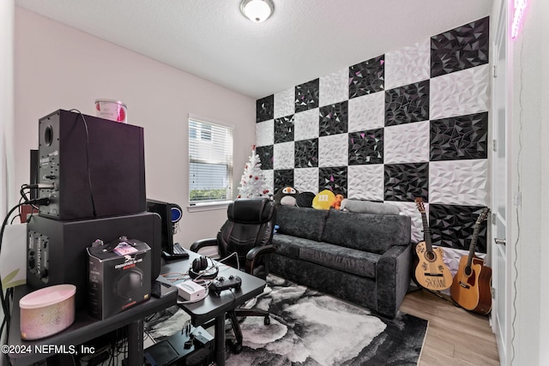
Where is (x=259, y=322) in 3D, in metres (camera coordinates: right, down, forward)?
(-0.13, 1.24, 2.02)

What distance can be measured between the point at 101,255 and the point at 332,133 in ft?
10.7

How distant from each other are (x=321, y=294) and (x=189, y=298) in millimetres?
1876

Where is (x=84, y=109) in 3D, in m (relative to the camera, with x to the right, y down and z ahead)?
(-2.14, -0.83, 2.56)

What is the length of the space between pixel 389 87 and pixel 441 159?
3.65 ft

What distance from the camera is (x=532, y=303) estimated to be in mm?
805

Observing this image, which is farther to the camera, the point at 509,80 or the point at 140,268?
the point at 509,80

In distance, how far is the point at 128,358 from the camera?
89cm

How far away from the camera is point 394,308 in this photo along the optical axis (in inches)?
80.8

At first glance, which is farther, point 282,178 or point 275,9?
point 282,178

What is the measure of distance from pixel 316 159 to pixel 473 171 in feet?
6.33

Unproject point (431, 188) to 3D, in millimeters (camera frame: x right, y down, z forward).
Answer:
(1814, 59, 2617)

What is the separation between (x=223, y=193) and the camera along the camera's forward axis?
13.5ft

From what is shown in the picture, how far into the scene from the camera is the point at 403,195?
281 centimetres

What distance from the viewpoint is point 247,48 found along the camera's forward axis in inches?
111

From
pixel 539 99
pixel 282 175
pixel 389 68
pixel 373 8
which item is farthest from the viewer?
pixel 282 175

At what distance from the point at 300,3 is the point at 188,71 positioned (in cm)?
204

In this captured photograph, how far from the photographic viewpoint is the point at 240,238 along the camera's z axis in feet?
7.51

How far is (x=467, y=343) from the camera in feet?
5.86

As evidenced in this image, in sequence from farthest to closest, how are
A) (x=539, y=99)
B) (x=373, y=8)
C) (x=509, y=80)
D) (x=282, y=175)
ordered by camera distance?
1. (x=282, y=175)
2. (x=373, y=8)
3. (x=509, y=80)
4. (x=539, y=99)

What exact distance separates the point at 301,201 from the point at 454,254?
197cm

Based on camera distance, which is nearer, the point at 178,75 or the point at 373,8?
the point at 373,8

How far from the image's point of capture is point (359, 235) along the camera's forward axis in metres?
2.71
